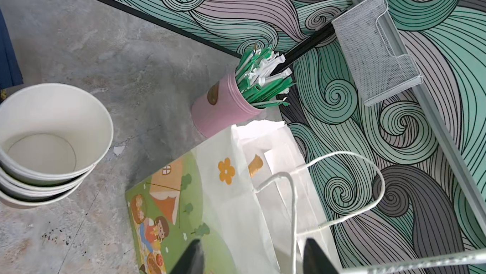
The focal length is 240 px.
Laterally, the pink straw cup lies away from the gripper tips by six centimetres left.
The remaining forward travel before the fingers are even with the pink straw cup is forty centimetres.
